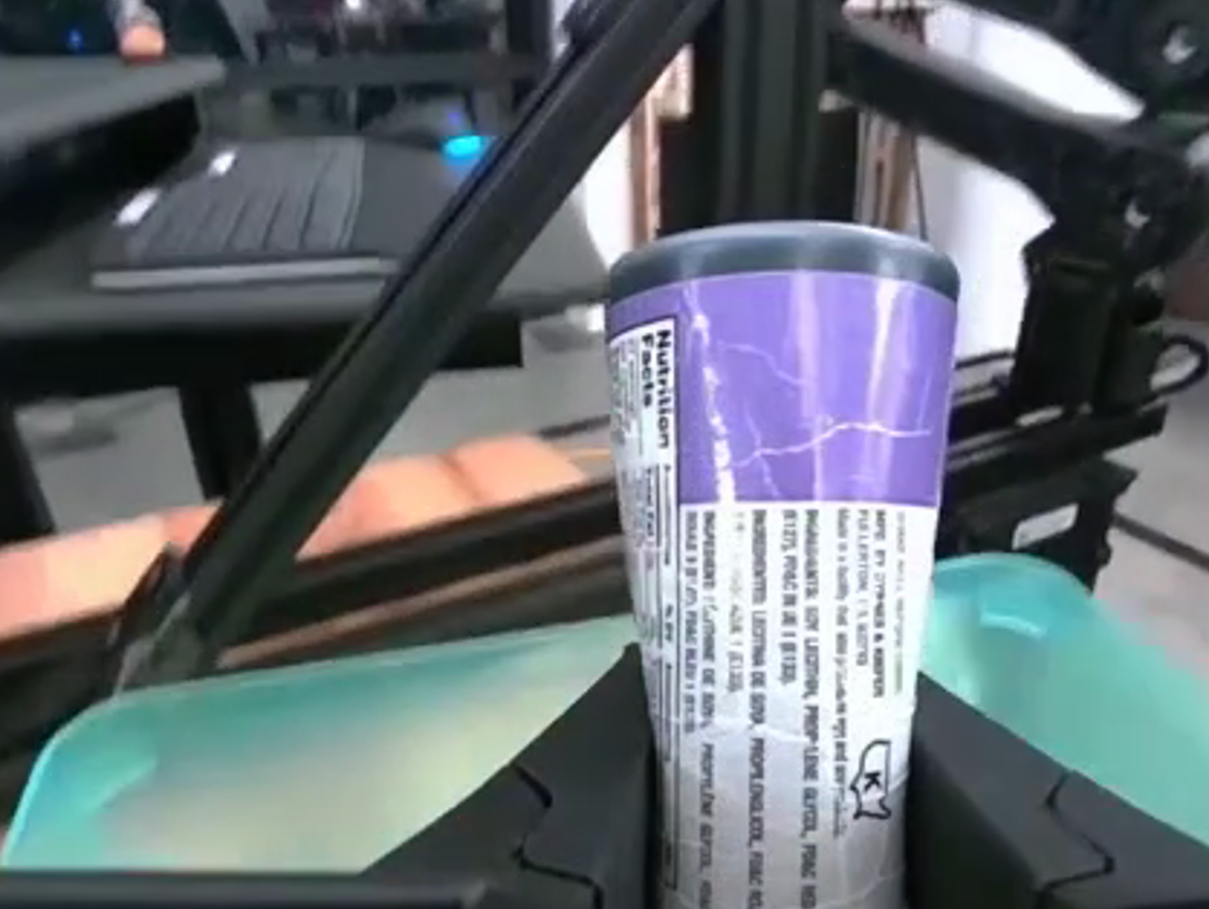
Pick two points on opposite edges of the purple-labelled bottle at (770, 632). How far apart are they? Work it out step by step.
Physical size: about 2.4 cm
Opposite edges: (640, 632), (924, 632)
Size in the image = 924 - 640 = 284 px
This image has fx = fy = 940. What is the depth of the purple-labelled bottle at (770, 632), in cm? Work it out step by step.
Distance from the camera = focal length * physical size / size in the image = 940 * 2.4 / 284 = 7.9 cm
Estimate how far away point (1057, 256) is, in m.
0.457
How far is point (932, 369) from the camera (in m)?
0.078
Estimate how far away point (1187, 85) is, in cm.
38.9
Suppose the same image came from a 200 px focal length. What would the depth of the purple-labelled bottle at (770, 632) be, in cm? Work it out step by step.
Distance from the camera = focal length * physical size / size in the image = 200 * 2.4 / 284 = 1.7 cm
